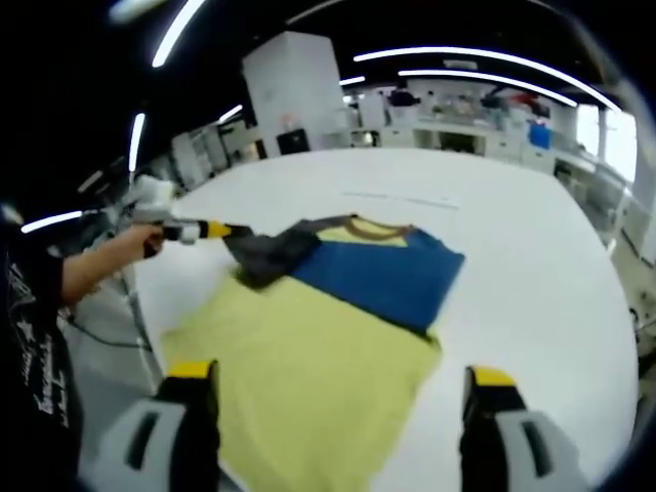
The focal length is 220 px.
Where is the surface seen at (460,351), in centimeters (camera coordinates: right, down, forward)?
(12.9, 9.1, 18.5)

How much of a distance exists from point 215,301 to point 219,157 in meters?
5.796

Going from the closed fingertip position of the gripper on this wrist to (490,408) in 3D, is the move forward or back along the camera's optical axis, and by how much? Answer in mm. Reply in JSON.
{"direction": "back", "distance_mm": 75}

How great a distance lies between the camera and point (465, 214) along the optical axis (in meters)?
0.361

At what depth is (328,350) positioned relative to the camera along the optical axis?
22.5 centimetres

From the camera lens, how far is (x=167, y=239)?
28.1 cm

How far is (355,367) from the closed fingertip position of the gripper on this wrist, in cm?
9.1

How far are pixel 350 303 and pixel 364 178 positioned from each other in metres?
0.454

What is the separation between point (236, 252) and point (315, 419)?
0.950 ft

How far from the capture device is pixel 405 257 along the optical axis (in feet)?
0.998

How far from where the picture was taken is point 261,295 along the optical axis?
12.33 inches

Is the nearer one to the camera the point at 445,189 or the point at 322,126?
the point at 445,189

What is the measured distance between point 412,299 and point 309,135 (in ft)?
9.555

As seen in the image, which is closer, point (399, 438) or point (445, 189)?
point (399, 438)

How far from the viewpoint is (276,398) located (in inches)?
7.44

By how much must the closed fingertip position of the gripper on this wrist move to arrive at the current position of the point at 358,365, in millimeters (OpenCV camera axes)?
(11, 49, 76)

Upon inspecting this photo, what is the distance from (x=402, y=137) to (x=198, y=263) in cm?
228.2

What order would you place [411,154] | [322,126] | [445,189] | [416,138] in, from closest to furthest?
[445,189] → [411,154] → [416,138] → [322,126]

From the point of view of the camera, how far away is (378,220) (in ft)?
1.321

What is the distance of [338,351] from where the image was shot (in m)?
0.221

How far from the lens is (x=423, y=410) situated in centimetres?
15.2

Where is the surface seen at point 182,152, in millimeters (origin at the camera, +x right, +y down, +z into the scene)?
(-3785, -2754, 3783)

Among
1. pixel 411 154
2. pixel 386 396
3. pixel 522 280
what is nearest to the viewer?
pixel 386 396

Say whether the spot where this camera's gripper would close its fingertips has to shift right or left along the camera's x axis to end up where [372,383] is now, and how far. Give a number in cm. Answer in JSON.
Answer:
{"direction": "right", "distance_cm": 2.4}

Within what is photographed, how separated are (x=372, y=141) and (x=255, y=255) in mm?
2823

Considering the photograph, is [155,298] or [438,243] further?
[155,298]

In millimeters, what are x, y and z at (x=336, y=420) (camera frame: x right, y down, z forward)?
(0, 146, 162)
